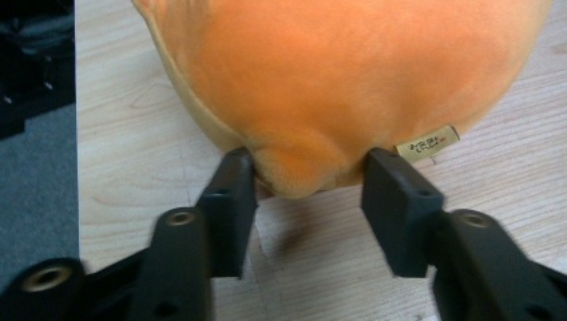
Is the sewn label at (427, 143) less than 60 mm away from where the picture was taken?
No
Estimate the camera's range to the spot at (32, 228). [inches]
35.5 in or so.
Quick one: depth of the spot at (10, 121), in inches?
It's 42.8 in away.
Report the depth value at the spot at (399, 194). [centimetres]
Depth: 7.5 cm.
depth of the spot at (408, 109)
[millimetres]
It's roughly 94 mm from the lens.
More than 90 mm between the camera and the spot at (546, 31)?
Yes
